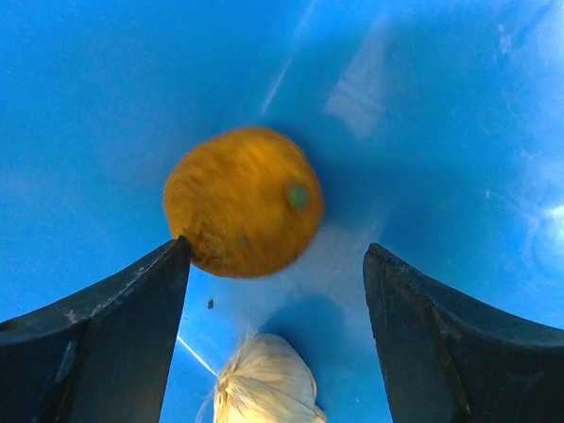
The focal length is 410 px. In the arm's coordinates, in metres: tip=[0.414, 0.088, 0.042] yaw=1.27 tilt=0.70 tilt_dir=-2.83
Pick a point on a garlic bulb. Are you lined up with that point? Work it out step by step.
Garlic bulb: at (265, 389)
Spot straight below the gripper: (274, 251)
Gap right in the image ~ -0.002 m
Gap up in the image ~ -0.059 m
Image right, in the arm's axes = (cos(yaw), sin(yaw)) = (cos(1.27), sin(1.27)) = (0.296, 0.955)
Image up, in the arm's axes = (-sin(yaw), cos(yaw)) = (-0.955, 0.296)
Move = gap right * image right + gap up * image up = -0.002 * (0.296, 0.955) + (-0.059) * (-0.955, 0.296) = (0.056, -0.019) m
Goal = tip + move = (0.414, 0.088) + (0.056, -0.019) = (0.470, 0.069) m
Length of the move = sqrt(0.056**2 + (-0.019)**2) = 0.059 m
Lined up (within 0.02 m)? 0.059 >= 0.02, so no
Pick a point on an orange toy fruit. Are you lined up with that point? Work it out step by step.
Orange toy fruit: at (244, 198)
Spot straight below the gripper: (274, 251)
Gap right in the image ~ -0.007 m
Gap up in the image ~ 0.022 m
Image right, in the arm's axes = (cos(yaw), sin(yaw)) = (cos(1.27), sin(1.27)) = (0.296, 0.955)
Image up, in the arm's axes = (-sin(yaw), cos(yaw)) = (-0.955, 0.296)
Move = gap right * image right + gap up * image up = -0.007 * (0.296, 0.955) + 0.022 * (-0.955, 0.296) = (-0.023, 0.000) m
Goal = tip + move = (0.414, 0.088) + (-0.023, 0.000) = (0.391, 0.088) m
Length of the move = sqrt((-0.023)**2 + 0.000**2) = 0.023 m
Lined up (within 0.02 m)? 0.023 >= 0.02, so no
